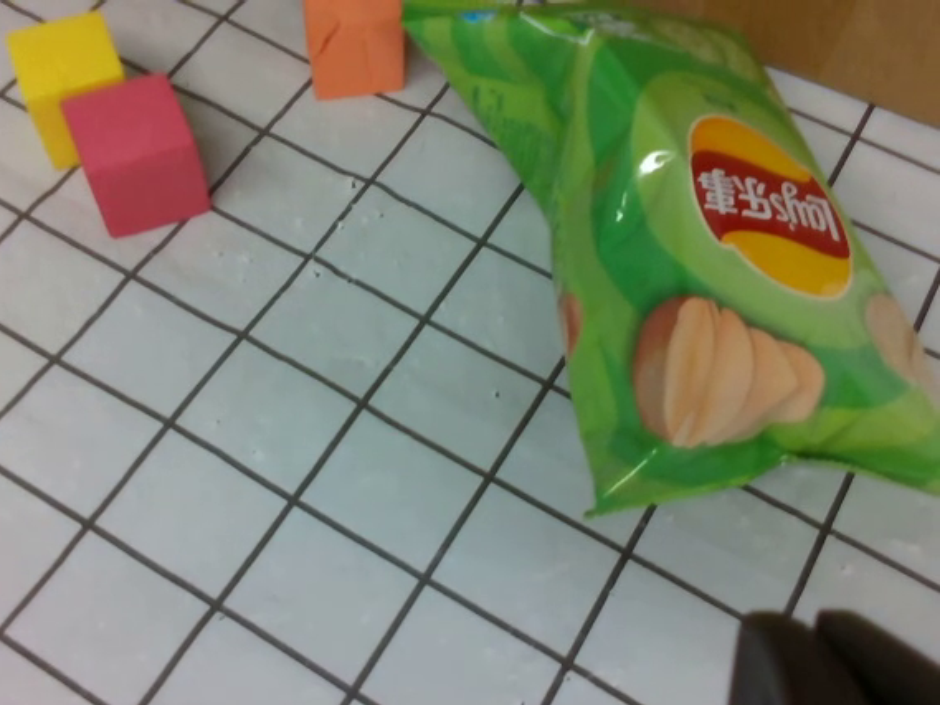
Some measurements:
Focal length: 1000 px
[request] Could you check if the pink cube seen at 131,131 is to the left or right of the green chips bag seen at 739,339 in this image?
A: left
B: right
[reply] A
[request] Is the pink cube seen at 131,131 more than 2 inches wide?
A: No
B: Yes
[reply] A
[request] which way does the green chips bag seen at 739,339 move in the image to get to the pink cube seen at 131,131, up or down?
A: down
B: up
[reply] B
